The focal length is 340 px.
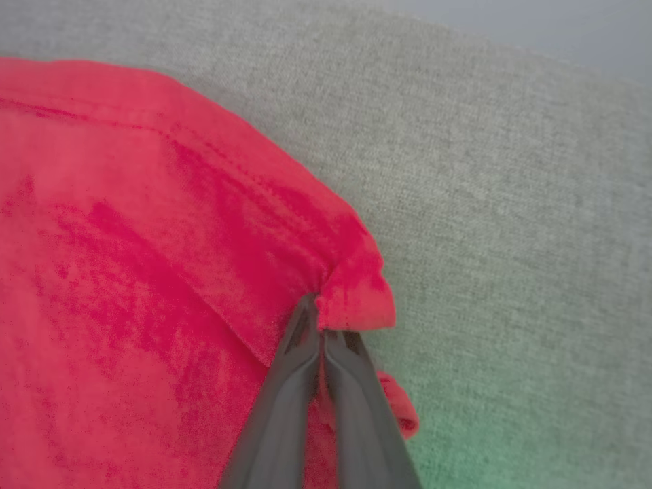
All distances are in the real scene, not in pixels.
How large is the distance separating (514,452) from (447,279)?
59mm

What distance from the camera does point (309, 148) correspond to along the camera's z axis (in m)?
0.127

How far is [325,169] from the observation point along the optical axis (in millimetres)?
126

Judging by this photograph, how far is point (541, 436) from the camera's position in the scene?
10.6 centimetres

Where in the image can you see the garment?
[88, 271]

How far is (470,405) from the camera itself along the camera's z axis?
0.110 m

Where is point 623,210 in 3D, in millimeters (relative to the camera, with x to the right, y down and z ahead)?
(109, -13, 122)

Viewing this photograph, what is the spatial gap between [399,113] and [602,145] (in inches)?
3.12

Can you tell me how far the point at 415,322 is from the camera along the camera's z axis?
0.376ft

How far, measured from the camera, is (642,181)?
0.408 ft

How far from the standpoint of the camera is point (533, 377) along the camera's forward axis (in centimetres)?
11.0

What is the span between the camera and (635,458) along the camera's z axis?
0.105 m

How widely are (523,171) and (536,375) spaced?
0.072 meters

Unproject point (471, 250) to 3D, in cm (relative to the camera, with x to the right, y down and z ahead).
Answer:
(5.2, 0.2, 12.0)

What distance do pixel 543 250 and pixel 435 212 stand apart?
40mm
